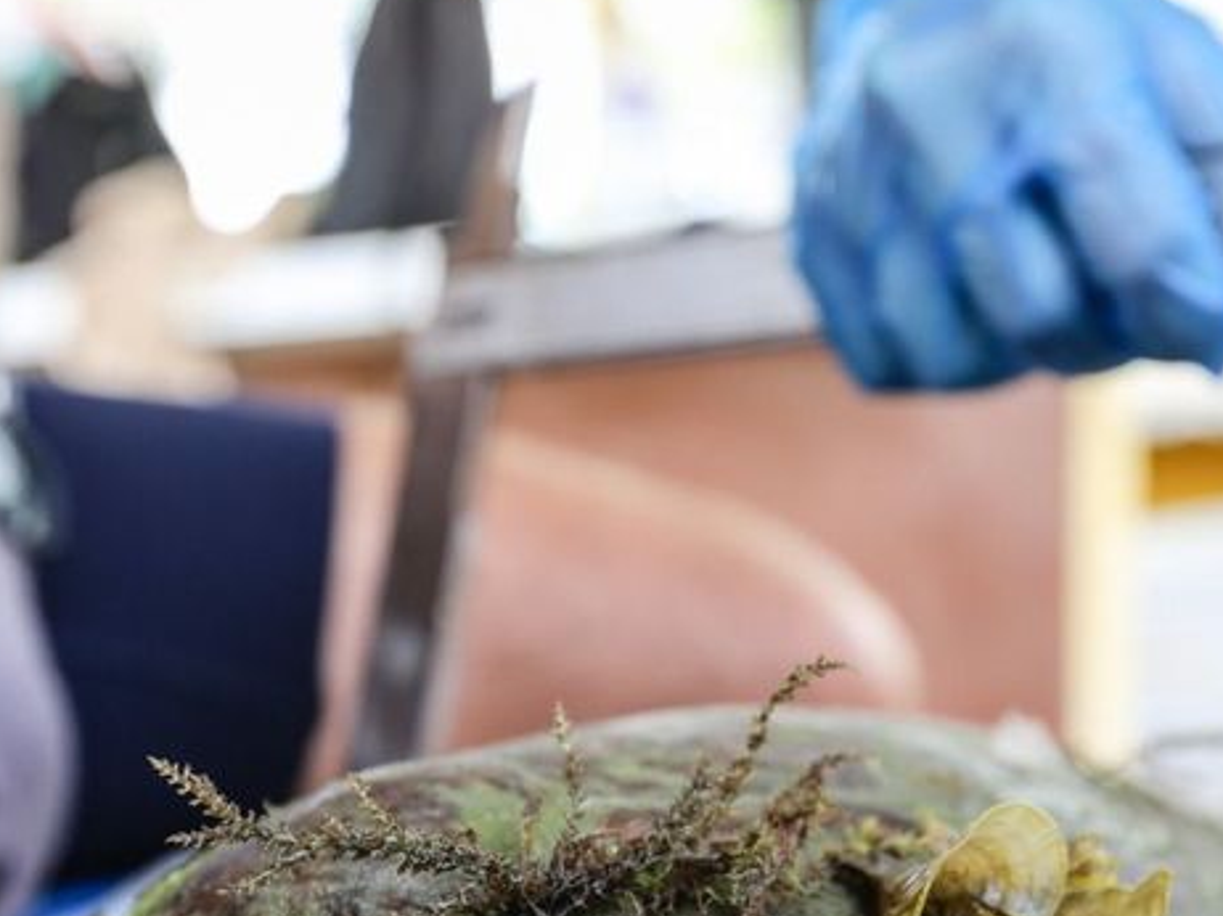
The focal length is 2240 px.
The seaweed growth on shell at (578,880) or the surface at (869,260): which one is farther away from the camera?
the surface at (869,260)
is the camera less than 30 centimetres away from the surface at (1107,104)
nope
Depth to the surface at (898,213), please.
about 58.9 centimetres
